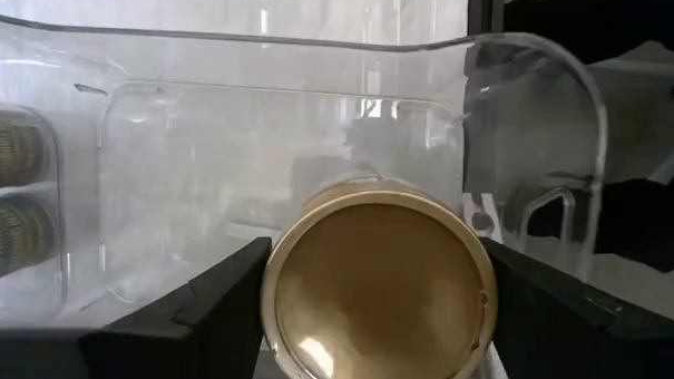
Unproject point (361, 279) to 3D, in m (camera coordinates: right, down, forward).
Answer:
(0.007, 0.025, 0.099)

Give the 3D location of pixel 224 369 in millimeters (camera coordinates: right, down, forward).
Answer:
(-22, 35, 70)

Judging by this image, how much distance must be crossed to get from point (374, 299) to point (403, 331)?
0.040 ft

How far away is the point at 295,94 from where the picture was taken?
214 millimetres

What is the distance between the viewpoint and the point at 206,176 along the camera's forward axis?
22.4cm

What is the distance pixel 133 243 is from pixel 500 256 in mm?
227

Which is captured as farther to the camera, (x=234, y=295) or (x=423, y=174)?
(x=423, y=174)

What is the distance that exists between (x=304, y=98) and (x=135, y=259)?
152 millimetres

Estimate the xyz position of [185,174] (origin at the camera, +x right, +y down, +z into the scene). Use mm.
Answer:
(-94, -9, 225)

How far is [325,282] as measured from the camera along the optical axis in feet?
0.320

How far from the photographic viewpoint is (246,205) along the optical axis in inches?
8.86

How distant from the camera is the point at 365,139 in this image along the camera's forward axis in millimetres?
215

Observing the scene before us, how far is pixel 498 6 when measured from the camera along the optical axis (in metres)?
0.200

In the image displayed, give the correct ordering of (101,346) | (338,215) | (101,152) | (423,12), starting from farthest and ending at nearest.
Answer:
(101,152) > (423,12) > (338,215) > (101,346)

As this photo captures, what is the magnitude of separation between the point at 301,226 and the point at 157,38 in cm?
18.7

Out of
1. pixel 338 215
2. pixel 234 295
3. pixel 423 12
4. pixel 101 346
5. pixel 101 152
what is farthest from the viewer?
pixel 101 152

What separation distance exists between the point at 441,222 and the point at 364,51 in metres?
0.146

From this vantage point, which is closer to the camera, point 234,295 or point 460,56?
point 234,295

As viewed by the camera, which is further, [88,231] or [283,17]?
[88,231]

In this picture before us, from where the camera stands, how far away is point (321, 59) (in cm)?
21.0

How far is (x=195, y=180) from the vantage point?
22.5 centimetres

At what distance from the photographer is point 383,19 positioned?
205mm
